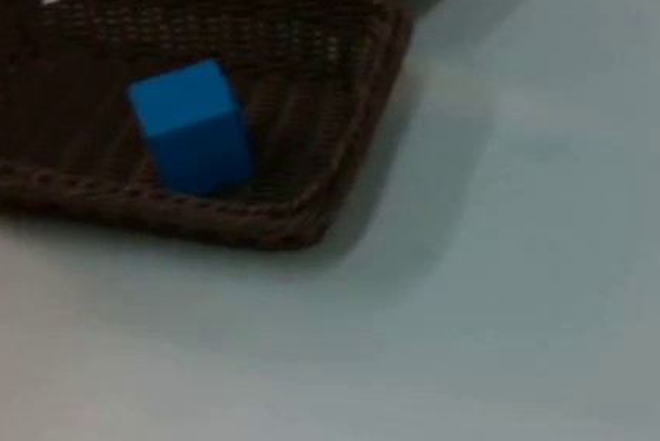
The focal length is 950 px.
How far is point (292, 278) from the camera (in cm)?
51.8
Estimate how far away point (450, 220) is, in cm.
54.1
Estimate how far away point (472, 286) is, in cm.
50.8
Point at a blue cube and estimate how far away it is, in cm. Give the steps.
Pixel: (188, 110)
Edge pixels: (174, 71), (215, 189)
Span in the image = √((215 − 174)² + (189 − 71)²) = 125 px
Real span ≈ 6.9 cm
Depth = focal length × real span ÷ span in the image = 950 × 6.9 ÷ 125 = 52.4 cm
